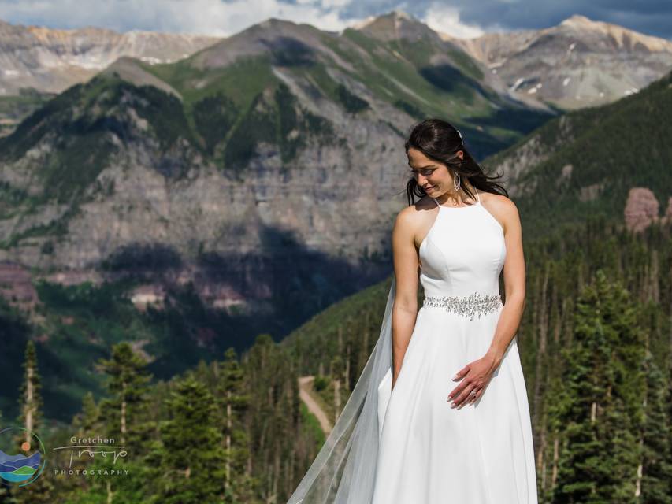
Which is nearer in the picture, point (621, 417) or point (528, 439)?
point (528, 439)

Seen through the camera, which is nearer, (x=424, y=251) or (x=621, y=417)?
(x=424, y=251)

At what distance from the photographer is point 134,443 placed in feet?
197

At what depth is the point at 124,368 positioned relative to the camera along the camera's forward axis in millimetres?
59426

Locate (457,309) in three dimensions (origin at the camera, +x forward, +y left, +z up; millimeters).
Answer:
(10635, -1324, -632)

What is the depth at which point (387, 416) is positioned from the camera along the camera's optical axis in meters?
10.7

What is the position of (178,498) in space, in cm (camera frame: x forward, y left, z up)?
(4843, 780, -1220)

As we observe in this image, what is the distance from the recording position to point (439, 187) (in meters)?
10.7

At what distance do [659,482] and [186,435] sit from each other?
23.7 metres

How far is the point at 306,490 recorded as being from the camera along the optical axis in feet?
39.5

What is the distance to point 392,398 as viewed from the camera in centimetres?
1072

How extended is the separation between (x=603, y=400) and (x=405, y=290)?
50.7 metres

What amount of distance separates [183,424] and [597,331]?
2537 centimetres

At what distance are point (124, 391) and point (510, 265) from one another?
2012 inches

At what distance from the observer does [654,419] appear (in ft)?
177

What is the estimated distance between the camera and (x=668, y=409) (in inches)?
2499

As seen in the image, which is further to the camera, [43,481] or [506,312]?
[43,481]

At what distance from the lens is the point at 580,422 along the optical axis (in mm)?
54697

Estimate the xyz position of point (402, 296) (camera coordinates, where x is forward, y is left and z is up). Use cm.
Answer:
(1071, -74, -49)

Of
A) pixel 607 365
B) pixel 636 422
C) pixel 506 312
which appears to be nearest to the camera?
pixel 506 312

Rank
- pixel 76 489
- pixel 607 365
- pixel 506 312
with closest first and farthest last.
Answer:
1. pixel 506 312
2. pixel 76 489
3. pixel 607 365

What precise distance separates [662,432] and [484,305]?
45874mm

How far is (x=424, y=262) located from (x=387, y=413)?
1710 mm
